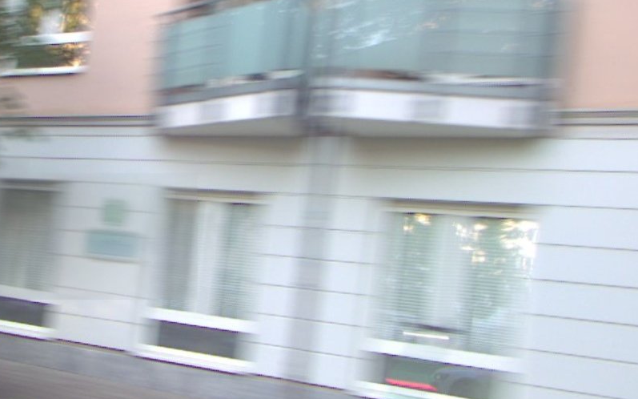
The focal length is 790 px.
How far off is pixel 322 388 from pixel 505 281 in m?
2.08

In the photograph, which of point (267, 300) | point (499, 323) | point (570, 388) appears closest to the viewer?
point (570, 388)

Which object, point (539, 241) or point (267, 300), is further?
point (267, 300)

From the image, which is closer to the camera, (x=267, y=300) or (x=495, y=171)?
(x=495, y=171)

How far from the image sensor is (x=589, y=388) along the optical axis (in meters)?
7.71

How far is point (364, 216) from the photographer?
863 centimetres

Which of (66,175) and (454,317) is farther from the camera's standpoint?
(66,175)

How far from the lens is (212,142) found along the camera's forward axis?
30.8ft

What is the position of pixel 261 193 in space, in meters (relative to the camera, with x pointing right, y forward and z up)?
(-0.66, 9.10, 0.07)

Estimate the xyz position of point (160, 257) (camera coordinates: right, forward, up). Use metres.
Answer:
(-1.93, 9.60, -0.66)

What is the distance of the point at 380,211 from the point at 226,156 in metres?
1.92

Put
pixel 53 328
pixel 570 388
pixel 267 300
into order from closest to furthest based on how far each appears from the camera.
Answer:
pixel 570 388, pixel 267 300, pixel 53 328

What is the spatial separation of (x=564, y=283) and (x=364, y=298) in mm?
1856

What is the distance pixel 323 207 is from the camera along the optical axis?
8.73m

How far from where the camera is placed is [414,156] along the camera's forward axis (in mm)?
8574

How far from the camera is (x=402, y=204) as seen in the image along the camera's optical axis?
8706 mm

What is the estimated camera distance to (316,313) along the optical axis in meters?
8.64

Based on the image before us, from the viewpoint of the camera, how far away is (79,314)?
9.65 meters

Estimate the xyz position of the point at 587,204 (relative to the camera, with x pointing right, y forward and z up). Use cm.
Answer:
(239, 801, -8)

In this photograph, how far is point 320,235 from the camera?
8.71m

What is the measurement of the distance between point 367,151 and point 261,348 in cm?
234

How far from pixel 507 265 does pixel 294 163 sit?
2.41m

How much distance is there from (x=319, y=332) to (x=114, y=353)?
8.66 ft
